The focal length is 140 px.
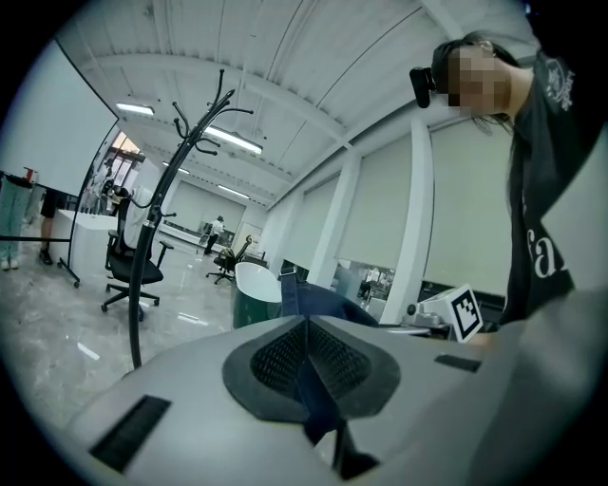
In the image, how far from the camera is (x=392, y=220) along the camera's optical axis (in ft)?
3.529

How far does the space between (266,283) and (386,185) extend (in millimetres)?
2027

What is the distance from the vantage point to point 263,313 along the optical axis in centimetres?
146.0

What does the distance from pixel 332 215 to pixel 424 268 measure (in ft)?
3.692

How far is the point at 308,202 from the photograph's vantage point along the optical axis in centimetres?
308.1

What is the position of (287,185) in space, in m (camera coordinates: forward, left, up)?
(3.654, 0.511, 1.532)

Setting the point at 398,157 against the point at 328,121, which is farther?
the point at 328,121

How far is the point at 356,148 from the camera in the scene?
5.433 ft

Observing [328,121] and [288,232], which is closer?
[328,121]

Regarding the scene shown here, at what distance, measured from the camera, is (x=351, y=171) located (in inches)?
65.82

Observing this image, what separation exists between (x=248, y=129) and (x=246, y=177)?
212.6 cm

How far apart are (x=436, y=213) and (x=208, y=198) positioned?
19.638ft

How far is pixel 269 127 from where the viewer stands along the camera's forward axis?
2.022 metres

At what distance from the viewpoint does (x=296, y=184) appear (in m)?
3.430

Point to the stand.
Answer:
[142, 261]

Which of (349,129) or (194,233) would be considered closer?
(349,129)

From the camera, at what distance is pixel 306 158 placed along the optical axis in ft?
8.607

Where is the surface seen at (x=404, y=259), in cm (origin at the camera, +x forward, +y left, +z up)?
(75.1, -57.6, -9.9)
